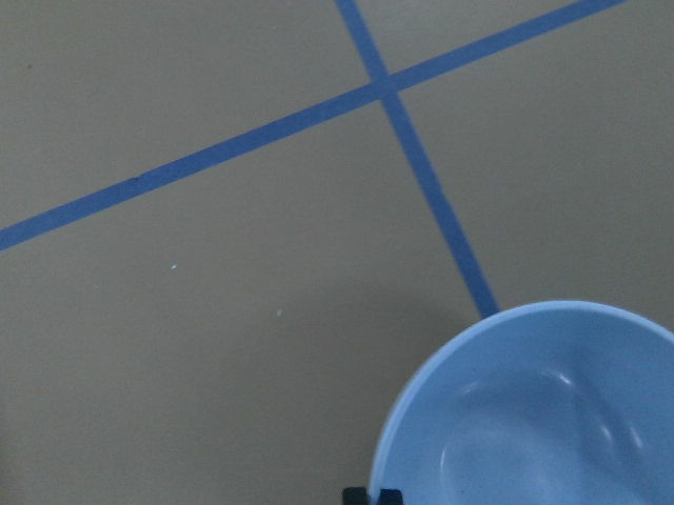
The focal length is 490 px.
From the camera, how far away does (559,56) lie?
0.278 m

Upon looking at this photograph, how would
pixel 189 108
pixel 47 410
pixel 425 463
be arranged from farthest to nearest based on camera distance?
pixel 189 108 > pixel 47 410 > pixel 425 463

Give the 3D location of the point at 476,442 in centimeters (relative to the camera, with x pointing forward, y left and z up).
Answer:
(21.6, -6.2, -8.3)

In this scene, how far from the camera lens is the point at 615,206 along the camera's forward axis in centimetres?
26.6

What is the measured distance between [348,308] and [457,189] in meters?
0.089

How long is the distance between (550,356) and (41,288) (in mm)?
237

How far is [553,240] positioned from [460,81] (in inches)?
3.99

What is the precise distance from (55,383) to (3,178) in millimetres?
106

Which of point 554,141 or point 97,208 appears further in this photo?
point 554,141

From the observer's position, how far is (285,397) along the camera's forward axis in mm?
237

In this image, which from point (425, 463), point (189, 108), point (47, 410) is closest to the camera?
point (425, 463)

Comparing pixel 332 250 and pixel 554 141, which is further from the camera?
pixel 554 141

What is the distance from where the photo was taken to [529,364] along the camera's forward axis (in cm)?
20.9

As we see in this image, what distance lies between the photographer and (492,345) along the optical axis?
19.8 cm

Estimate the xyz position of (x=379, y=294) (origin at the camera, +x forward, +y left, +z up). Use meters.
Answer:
(0.248, -0.022, -0.020)

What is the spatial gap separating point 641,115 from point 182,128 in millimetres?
253

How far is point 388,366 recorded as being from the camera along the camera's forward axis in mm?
245

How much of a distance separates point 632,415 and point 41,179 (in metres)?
0.295

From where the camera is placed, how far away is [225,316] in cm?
24.1

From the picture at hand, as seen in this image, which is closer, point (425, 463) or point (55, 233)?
point (425, 463)

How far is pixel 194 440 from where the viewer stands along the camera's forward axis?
0.231 metres

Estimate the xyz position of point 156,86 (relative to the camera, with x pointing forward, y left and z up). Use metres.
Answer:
(0.258, 0.095, 0.089)

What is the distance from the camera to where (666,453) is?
0.194 m
